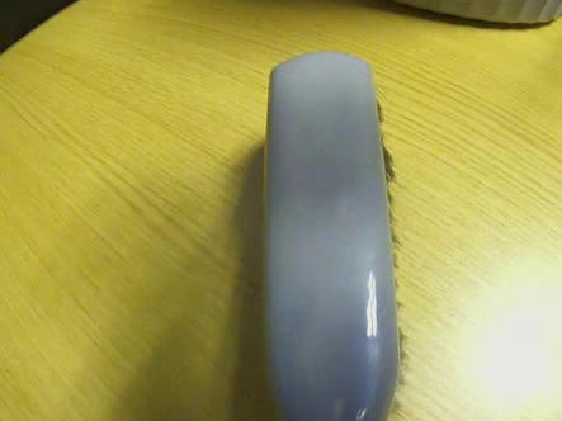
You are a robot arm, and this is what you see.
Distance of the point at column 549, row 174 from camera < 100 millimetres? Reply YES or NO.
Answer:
NO.
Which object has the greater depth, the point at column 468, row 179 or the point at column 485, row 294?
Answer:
The point at column 468, row 179.
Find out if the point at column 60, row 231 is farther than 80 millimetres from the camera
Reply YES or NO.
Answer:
YES.
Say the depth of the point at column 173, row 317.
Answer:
151 millimetres.
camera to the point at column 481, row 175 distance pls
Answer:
158 millimetres.
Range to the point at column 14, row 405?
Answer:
147 millimetres.
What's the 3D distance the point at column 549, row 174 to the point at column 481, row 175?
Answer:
35 millimetres.
